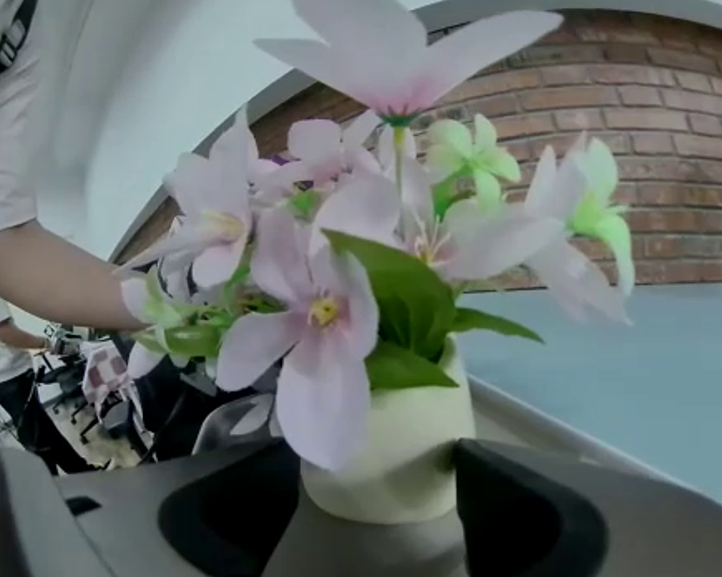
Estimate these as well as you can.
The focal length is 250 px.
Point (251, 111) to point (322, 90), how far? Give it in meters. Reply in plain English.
Roughly 0.230 meters in a straight line.

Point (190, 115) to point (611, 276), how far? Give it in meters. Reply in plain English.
Roughly 1.417 meters in a straight line.

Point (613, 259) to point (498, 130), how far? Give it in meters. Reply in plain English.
Roughly 0.384 meters in a straight line.

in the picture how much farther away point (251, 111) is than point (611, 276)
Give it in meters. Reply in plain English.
Roughly 0.276 meters farther from the camera.

